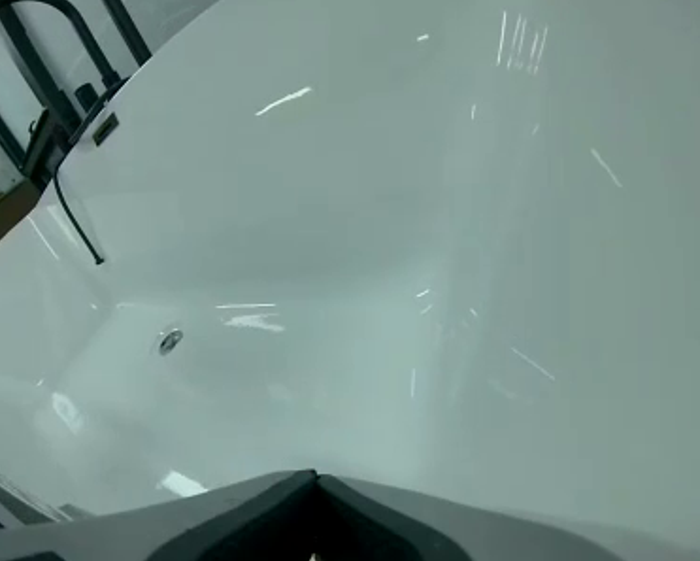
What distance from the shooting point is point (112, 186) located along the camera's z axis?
0.48 meters

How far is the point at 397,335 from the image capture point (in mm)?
368

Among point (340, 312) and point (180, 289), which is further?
point (180, 289)

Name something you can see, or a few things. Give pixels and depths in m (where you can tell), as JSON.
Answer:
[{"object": "fitting", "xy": [168, 340], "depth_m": 0.503}, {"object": "black faucet", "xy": [89, 31]}]

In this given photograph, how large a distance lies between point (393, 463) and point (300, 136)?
388mm

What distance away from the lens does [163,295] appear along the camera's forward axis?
0.61 m

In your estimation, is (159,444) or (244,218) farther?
(244,218)

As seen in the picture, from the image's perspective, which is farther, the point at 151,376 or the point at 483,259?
the point at 151,376

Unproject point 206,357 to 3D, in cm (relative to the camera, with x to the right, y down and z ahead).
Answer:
(-23.9, 12.3, 42.5)

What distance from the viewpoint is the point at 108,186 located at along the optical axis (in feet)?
1.60

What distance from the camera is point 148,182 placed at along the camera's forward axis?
452 millimetres

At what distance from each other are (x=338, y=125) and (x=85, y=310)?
3.102ft

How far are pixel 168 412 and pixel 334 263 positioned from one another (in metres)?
0.34

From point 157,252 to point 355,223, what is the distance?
0.45 metres

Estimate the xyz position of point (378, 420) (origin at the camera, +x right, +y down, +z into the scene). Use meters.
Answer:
(0.033, 0.150, 0.284)

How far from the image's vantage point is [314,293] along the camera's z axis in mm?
455

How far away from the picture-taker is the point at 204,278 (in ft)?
1.75

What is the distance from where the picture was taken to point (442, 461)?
0.755 ft
